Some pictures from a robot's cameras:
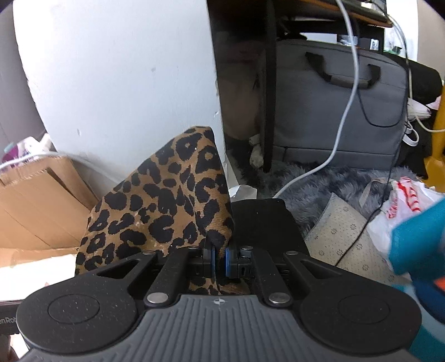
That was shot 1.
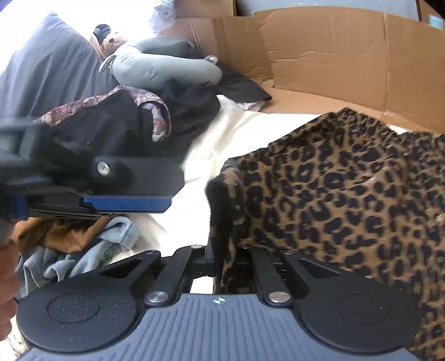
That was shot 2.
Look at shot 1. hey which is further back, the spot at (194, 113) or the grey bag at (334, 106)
grey bag at (334, 106)
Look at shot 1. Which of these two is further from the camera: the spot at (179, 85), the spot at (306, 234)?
spot at (306, 234)
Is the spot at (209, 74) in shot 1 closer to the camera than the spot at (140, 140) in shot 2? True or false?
True
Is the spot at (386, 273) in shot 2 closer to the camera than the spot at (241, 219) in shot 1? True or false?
True
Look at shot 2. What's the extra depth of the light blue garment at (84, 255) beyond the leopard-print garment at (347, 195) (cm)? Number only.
4.1
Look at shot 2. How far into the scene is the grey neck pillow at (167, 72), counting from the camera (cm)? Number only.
35.2
